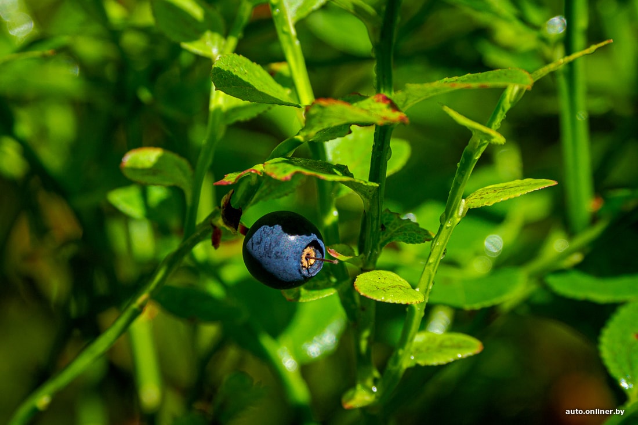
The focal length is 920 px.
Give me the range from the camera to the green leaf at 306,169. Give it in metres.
0.087 m.
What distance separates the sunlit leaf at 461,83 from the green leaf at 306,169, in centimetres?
Roughly 1.6 cm.
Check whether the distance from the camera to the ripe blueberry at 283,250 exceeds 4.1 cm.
yes
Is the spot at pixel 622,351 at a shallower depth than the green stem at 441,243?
no
